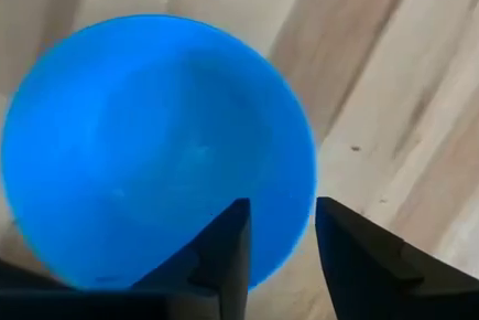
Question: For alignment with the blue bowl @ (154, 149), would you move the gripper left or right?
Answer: left

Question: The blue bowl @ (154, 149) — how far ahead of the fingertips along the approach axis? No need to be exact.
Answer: 3 inches

